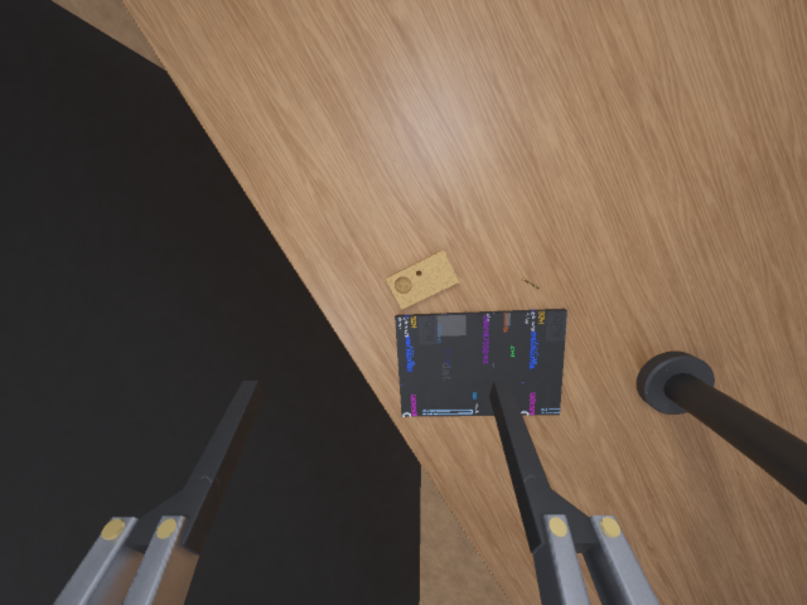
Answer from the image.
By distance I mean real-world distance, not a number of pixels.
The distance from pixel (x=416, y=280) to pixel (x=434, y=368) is 134 mm.
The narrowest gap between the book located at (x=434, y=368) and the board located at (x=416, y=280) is 11 mm.
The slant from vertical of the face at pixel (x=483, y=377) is 90 degrees.
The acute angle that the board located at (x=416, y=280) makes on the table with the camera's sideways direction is 27 degrees.
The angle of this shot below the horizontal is 76 degrees.
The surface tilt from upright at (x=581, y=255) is 90 degrees.
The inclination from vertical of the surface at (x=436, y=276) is 90 degrees.
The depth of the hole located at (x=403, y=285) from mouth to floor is 13 mm.
